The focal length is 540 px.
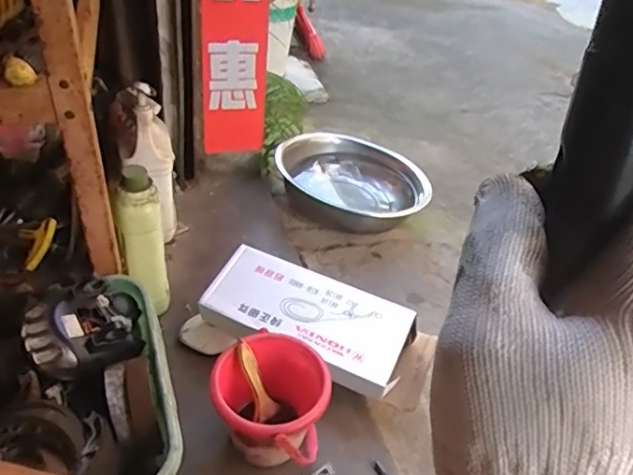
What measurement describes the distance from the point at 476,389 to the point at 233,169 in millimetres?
1157

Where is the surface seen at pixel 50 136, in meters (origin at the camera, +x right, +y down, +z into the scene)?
(-0.497, -0.189, 1.014)

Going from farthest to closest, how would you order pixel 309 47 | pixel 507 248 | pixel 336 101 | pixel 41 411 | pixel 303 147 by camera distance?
pixel 309 47
pixel 336 101
pixel 303 147
pixel 41 411
pixel 507 248

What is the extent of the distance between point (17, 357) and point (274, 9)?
141.9cm

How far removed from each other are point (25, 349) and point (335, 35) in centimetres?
229.9

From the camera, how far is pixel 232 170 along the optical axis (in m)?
1.260

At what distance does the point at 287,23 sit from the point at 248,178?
82.9 cm

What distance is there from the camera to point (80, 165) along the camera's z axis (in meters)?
0.645

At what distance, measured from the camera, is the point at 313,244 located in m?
1.200

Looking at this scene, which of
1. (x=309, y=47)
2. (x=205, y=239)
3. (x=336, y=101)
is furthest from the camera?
(x=309, y=47)

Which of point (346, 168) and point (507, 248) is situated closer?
point (507, 248)

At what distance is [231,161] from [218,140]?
0.219 ft

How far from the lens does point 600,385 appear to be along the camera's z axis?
13.4cm

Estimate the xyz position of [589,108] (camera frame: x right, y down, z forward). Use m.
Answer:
(0.079, -0.037, 0.157)

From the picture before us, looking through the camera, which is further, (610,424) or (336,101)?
(336,101)

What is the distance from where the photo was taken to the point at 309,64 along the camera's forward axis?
7.375 ft

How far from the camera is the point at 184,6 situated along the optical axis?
3.285 ft

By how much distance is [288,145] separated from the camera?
130.7cm

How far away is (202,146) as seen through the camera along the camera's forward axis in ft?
3.878

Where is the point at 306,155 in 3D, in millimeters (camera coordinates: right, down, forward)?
(-26, -204, 1351)

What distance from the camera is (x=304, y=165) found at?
1.357m

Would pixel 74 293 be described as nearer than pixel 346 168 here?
Yes

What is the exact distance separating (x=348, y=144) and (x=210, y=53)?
1.491 feet
